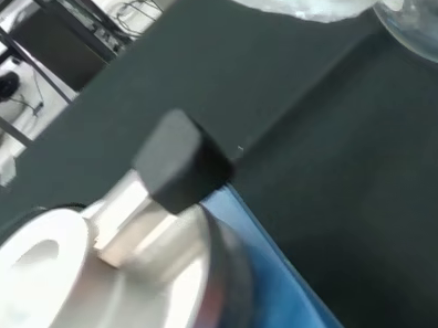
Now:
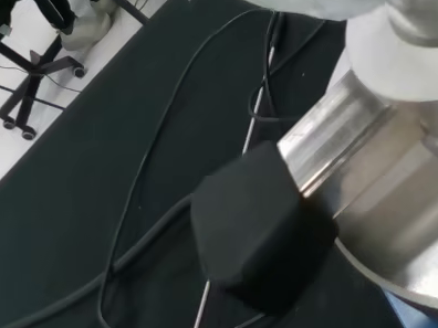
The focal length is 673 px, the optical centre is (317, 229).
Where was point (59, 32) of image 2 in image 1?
out of view
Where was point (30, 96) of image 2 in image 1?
out of view
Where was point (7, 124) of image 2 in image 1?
out of view
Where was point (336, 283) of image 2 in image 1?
out of view
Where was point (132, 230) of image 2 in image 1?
out of view
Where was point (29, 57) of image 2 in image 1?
out of view
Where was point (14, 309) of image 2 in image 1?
out of view
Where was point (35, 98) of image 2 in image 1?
out of view
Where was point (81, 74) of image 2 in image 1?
out of view
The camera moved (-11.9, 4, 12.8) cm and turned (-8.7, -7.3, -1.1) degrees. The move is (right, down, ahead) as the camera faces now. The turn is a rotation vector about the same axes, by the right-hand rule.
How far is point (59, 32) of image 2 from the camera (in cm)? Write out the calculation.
Match in image 1: out of view, so can't triangulate
Depth by eye ≈ 307.8 cm
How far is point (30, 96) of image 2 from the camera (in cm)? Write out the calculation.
Match in image 1: out of view, so can't triangulate
Depth by eye ≈ 309.5 cm
